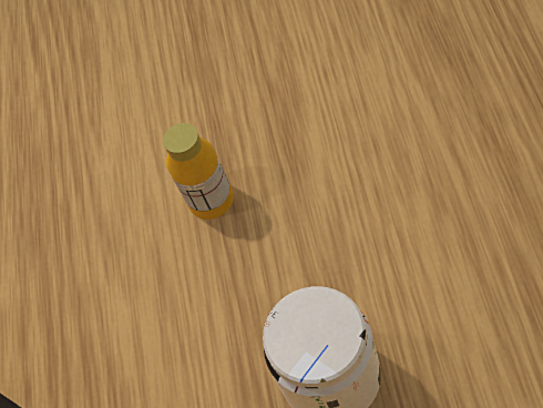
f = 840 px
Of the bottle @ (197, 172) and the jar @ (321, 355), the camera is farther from the bottle.
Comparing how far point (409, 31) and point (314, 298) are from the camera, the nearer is point (314, 298).
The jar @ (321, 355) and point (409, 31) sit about 39.2 cm from each other.
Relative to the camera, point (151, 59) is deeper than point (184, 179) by 17.5 cm.
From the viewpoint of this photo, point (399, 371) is 65.7 cm away.
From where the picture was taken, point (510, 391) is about 63.2 cm away.
